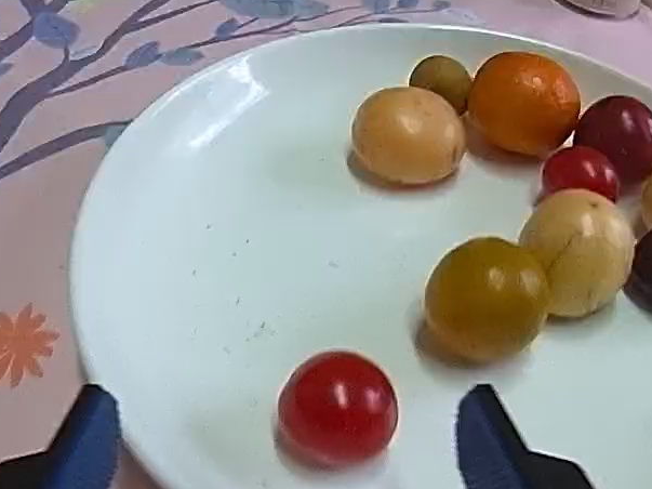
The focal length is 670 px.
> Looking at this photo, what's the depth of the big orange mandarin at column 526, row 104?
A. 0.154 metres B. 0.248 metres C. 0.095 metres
B. 0.248 metres
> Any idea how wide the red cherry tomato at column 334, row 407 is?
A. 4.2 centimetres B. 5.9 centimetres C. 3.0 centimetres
C. 3.0 centimetres
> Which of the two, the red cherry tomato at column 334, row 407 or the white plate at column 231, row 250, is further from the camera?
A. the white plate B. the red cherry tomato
A. the white plate
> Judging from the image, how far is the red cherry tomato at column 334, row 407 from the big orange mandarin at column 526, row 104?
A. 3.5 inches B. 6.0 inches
B. 6.0 inches
